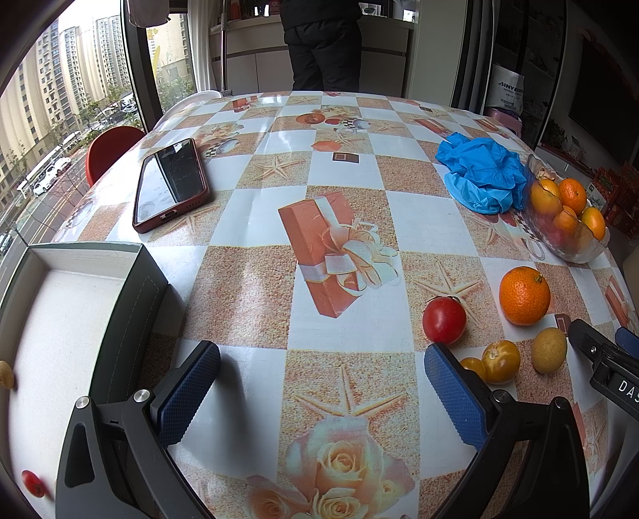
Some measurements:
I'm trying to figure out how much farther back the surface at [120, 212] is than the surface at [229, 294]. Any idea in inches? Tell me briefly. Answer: About 1.9 in further away.
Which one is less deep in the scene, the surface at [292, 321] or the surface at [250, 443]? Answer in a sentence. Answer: The nearer one is the surface at [250, 443].
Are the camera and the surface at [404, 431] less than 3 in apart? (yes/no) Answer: no
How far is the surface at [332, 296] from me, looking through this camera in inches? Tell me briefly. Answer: 5.2 in from the camera.
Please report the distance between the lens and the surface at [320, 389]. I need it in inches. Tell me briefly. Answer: 4.0 in from the camera.
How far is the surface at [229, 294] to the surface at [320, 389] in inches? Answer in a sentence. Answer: It's about 2.8 in.
